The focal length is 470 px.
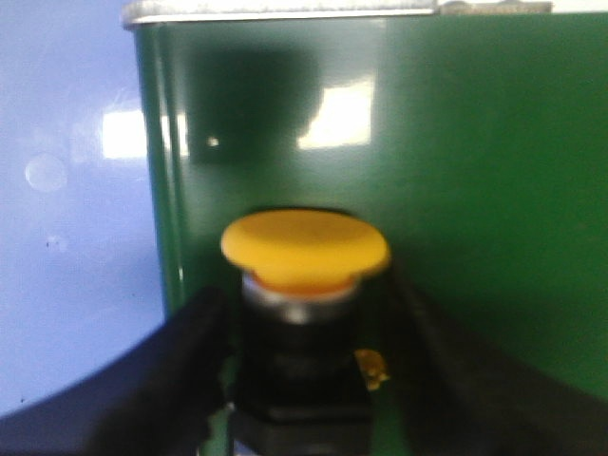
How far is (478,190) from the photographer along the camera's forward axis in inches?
4.77

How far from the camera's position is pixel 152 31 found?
111 millimetres

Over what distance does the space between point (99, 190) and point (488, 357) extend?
0.382ft

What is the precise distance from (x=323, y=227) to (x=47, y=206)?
0.088 meters

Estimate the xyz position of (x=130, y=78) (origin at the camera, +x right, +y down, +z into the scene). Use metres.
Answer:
(-0.050, -0.037, 0.135)

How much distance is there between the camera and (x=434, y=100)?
116mm

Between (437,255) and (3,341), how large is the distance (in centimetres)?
13.7

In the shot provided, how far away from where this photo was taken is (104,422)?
5.5cm

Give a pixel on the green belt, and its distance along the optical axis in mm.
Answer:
(456, 189), 121 mm

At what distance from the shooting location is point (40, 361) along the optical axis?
0.153 meters

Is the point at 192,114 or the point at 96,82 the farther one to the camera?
the point at 96,82

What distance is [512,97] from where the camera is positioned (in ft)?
0.383

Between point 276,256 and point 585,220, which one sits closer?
point 276,256

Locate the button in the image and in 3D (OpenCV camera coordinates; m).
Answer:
[304, 249], at (0.000, 0.009, 0.100)

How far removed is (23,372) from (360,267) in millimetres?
122

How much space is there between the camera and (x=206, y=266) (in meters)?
0.122

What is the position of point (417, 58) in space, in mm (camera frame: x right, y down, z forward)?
(27, -36, 114)

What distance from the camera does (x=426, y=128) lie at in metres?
0.117

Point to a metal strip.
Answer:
(285, 10)
